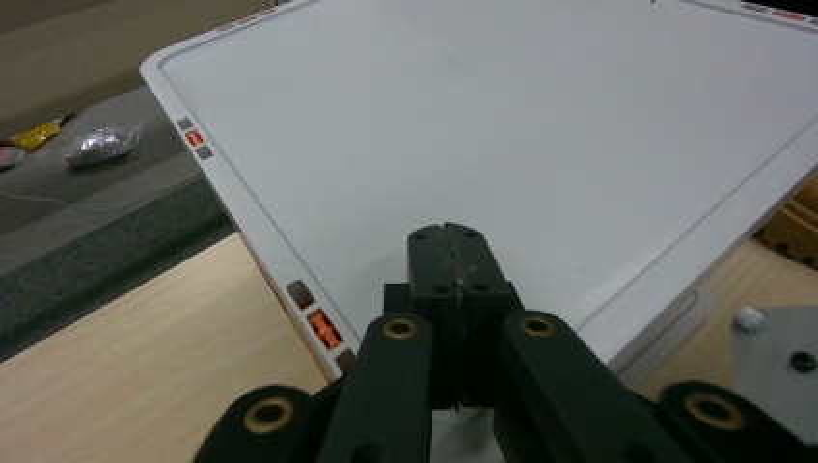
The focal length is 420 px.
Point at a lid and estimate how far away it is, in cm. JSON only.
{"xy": [500, 124], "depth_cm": 15.9}
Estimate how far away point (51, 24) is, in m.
1.06
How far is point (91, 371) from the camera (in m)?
0.30
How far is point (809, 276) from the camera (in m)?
0.29
